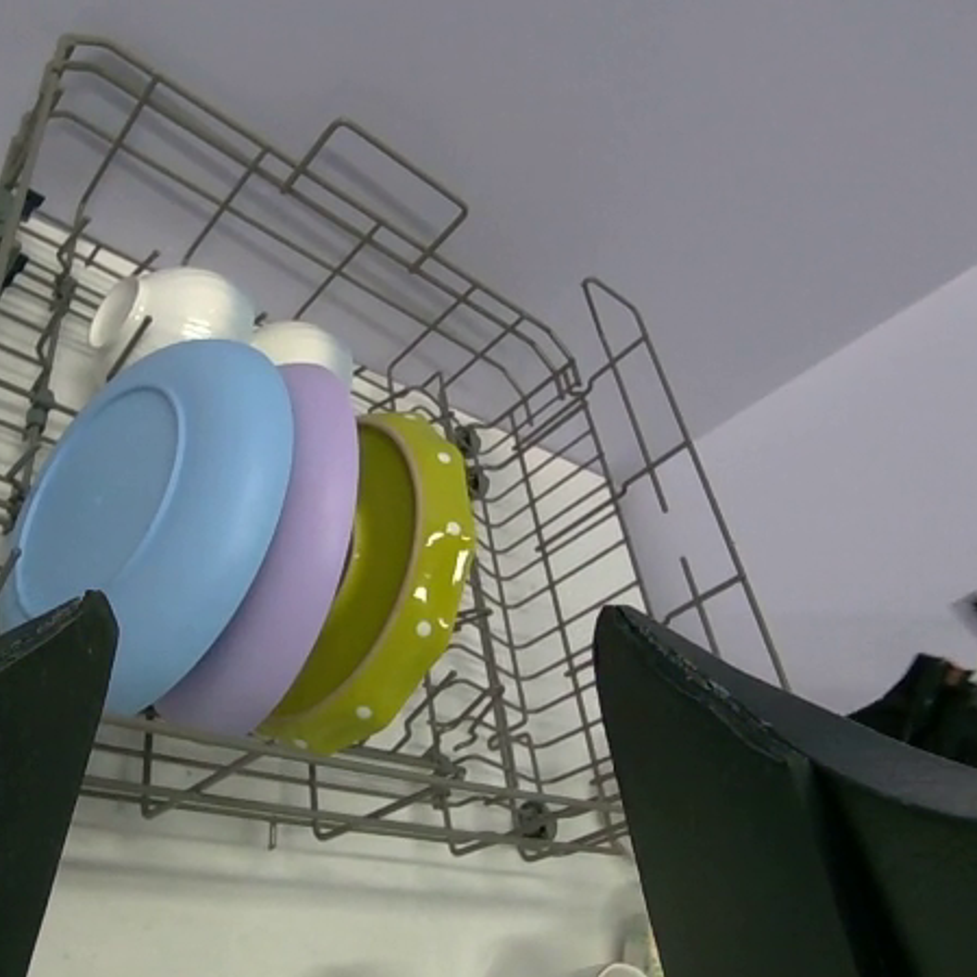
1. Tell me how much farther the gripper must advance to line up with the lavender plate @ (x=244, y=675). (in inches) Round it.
Approximately 4 inches.
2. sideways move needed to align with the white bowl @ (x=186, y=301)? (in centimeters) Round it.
Left by 12 centimeters.
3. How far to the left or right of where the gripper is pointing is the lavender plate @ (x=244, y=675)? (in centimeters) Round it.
Left by 5 centimeters.
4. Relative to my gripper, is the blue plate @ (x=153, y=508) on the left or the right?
Left.
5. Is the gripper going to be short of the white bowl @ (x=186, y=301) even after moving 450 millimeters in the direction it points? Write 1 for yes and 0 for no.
0
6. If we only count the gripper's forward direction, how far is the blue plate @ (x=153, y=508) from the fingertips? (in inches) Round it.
Approximately 6 inches.
